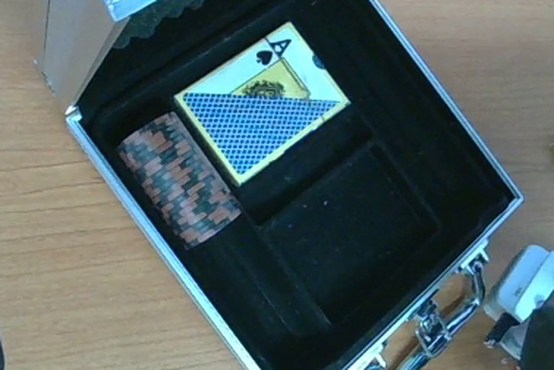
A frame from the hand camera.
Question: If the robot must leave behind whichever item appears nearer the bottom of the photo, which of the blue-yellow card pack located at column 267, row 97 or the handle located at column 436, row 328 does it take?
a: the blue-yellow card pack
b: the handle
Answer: a

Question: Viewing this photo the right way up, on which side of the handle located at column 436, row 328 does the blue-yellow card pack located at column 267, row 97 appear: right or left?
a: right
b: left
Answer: b

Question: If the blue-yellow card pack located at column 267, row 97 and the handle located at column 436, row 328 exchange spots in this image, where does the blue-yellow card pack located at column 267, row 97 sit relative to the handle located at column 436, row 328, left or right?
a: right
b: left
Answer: a

